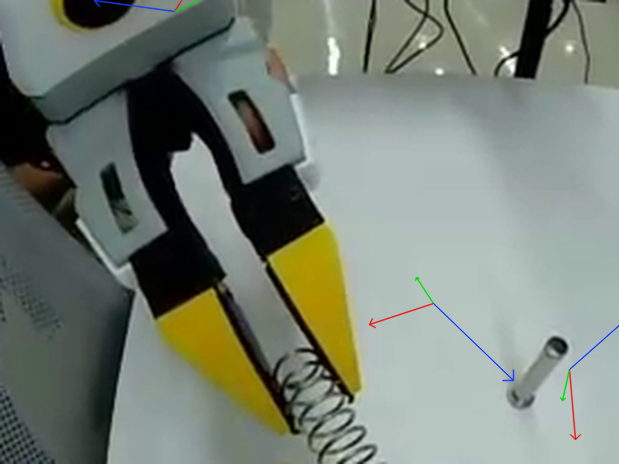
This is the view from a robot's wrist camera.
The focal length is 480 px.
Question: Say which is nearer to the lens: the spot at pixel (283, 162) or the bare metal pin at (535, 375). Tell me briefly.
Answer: The spot at pixel (283, 162), I think.

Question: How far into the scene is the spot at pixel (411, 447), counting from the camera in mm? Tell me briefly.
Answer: Maybe 225mm.

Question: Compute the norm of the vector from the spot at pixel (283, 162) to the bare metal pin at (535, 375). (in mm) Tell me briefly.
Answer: Around 168mm.

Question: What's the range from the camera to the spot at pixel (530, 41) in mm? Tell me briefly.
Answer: Roughly 590mm from the viewpoint.

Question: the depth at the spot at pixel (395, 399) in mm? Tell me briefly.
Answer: Around 245mm.

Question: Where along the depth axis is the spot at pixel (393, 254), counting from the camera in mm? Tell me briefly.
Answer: About 320mm from the camera.

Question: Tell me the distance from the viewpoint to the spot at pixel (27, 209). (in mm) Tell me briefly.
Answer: Around 244mm.

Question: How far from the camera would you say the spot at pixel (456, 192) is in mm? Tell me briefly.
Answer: Around 361mm.

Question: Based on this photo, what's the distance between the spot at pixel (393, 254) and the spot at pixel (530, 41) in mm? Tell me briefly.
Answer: Approximately 473mm.

